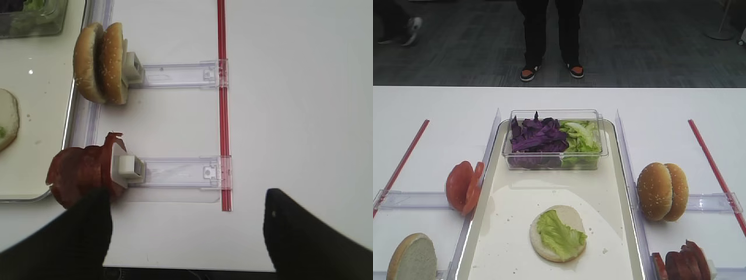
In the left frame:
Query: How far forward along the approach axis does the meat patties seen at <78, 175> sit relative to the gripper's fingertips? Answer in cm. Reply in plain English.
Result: Only counting the approach direction, the meat patties seen at <78, 175> is forward of the fingertip plane by 14.5 cm.
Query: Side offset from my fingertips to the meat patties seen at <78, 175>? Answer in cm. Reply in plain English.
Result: Measured sideways from the fingers, the position of the meat patties seen at <78, 175> is 10.6 cm to the left.
